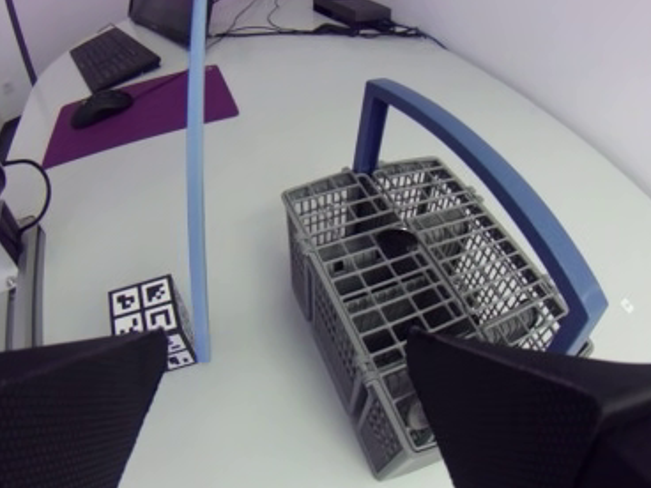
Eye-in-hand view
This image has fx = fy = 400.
The marker cube seen at x=151, y=312 — depth?
11.9 in.

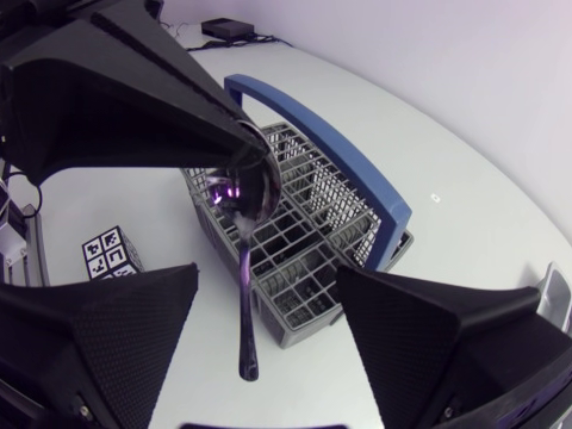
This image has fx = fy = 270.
The blue handle seen at x=317, y=136 — depth?
6.6 in.

